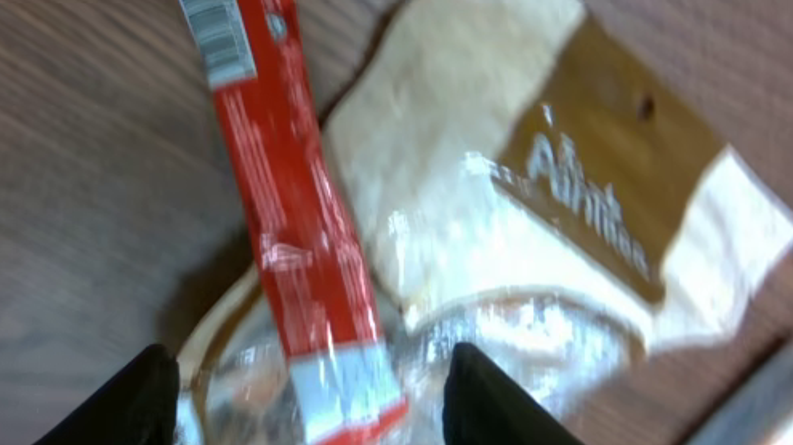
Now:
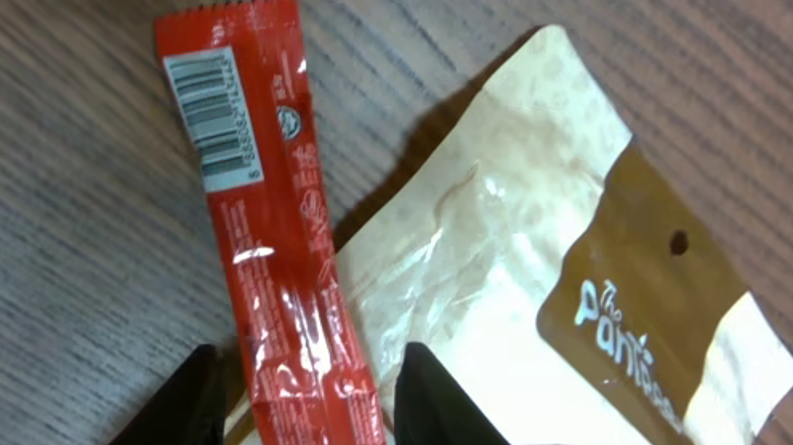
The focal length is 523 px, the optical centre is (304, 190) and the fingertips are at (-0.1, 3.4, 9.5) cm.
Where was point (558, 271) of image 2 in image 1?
[507, 130]
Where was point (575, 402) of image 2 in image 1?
[538, 250]
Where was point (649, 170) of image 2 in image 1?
[608, 41]
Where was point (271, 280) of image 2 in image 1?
[268, 161]
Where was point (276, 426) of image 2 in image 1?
[281, 293]
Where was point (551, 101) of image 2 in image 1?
out of view
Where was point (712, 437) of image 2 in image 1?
[693, 285]
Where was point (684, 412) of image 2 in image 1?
[658, 261]
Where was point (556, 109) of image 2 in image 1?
out of view
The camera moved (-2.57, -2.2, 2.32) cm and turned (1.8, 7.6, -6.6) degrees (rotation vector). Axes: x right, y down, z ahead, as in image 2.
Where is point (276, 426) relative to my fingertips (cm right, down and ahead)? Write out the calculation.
Match in image 1: (281, 293)
Lens distortion: small
With the camera's turn undone = (281, 293) rotated by (-1.8, -7.6, 6.6) degrees = (197, 305)
Disparity in y = 305 - 426 = -121 px
Pixels from centre = 305 - 190 = 115 px
Depth = (focal length * move down - pixels from centre * move ahead) / disparity = (523 * (-2.2) - 115 * 2.32) / (-121) = (-1150.6 - 266.8) / (-121) = -1417.4 / (-121) = 11.7 cm
Right of the camera = (x - centre x) * depth / focal length = (276 - 304) * 11.7 / 523 = -0.6 cm
Down from the camera = (y - centre y) * depth / focal length = (426 - 190) * 11.7 / 523 = 5.3 cm
Offset = (right, down, depth) - fingertips = (-0.6, 5.3, 11.7) - (-0.1, 3.4, 9.5) = (-0.5, 1.9, 2.2) cm
Between the fingers? no
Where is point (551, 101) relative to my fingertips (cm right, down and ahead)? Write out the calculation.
Match in image 1: out of view, so can't triangulate
Estimated depth: about 13.9 cm
Right of the camera = (x - centre x) * depth / focal length = (551 - 304) * 13.9 / 523 = 6.6 cm
Down from the camera = (y - centre y) * depth / focal length = (101 - 190) * 13.9 / 523 = -2.4 cm
Offset = (right, down, depth) - fingertips = (6.6, -2.4, 13.9) - (-0.1, 3.4, 9.5) = (6.7, -5.8, 4.4) cm
Between the fingers? no
